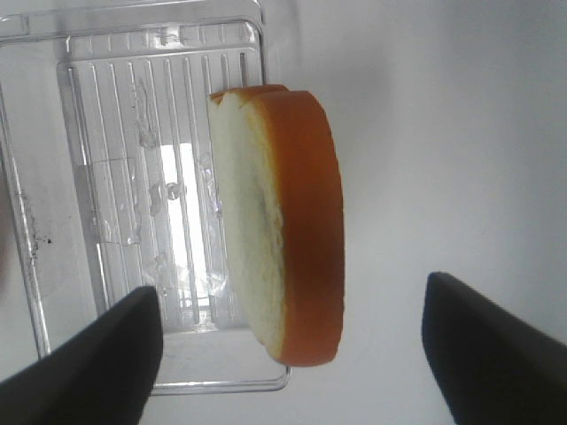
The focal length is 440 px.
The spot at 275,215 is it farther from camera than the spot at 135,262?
No
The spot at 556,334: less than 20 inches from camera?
Yes
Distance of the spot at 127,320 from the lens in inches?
3.8 inches
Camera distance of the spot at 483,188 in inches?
10.2 inches
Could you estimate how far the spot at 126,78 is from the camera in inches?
10.1 inches
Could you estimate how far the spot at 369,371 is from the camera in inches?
11.3 inches
